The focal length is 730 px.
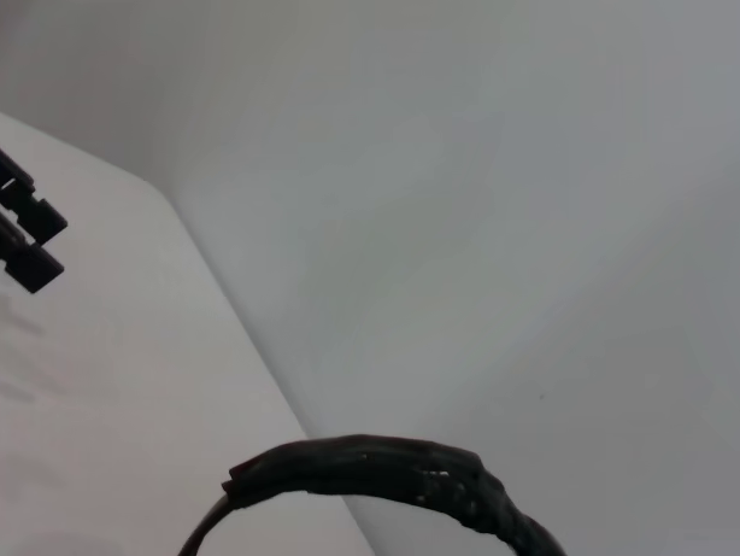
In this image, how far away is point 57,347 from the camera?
1.481 ft

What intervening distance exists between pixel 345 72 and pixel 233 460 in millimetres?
360

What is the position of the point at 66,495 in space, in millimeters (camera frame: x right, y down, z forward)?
(-148, 106, 364)

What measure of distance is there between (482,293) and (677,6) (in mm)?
229

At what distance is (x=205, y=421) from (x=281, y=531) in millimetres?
91

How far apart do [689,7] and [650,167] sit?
0.357 ft

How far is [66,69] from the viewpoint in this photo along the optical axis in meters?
0.980

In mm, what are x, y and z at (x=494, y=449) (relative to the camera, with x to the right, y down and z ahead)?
(83, 114, 487)

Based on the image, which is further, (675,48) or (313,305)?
(313,305)

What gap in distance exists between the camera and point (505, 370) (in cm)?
49.7

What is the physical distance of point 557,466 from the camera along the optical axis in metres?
0.460

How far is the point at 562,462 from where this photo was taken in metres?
0.458

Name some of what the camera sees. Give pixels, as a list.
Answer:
- handle (388, 472)

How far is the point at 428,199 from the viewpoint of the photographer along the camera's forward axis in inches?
22.49

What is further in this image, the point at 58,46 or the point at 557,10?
the point at 58,46

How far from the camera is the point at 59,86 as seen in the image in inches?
38.59

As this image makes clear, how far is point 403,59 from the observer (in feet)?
2.037

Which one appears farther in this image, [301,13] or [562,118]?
[301,13]
